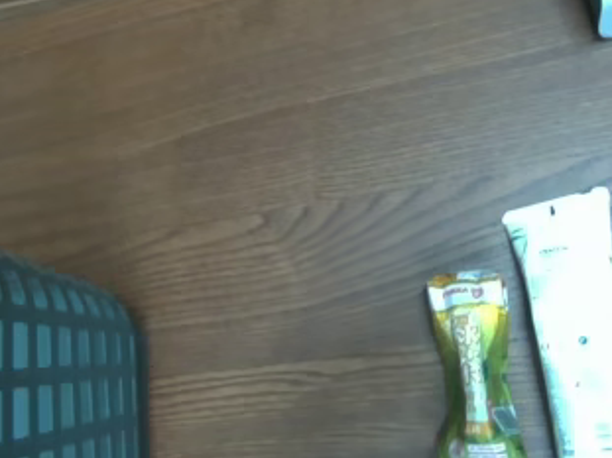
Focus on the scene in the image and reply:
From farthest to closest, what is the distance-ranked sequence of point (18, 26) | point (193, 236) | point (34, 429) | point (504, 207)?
1. point (18, 26)
2. point (193, 236)
3. point (504, 207)
4. point (34, 429)

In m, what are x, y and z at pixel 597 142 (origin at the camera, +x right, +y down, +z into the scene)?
(0.220, -0.066, 0.475)

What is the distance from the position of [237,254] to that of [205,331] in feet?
0.222

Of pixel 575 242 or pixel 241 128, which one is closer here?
pixel 575 242

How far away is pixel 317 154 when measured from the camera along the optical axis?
532mm

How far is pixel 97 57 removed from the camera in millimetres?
609

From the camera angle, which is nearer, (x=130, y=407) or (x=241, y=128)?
(x=130, y=407)

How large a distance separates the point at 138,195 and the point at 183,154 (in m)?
0.055

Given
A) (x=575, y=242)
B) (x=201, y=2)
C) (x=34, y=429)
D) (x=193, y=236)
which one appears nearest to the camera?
(x=34, y=429)

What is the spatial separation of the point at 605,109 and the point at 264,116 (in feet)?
0.897

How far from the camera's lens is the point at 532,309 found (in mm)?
443

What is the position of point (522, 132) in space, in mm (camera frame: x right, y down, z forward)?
(168, -75, 491)

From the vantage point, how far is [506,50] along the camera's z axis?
505mm

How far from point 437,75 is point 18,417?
15.17 inches

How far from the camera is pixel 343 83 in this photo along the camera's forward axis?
0.537 m

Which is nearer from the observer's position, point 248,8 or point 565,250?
point 565,250

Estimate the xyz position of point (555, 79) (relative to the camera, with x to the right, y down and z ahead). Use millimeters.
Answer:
(196, -117, 491)

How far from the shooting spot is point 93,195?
0.583 m

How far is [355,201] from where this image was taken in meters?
0.517

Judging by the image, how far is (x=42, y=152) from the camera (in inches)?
23.87

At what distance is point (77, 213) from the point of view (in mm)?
584

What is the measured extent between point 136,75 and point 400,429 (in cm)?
38.8

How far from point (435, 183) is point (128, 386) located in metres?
0.285
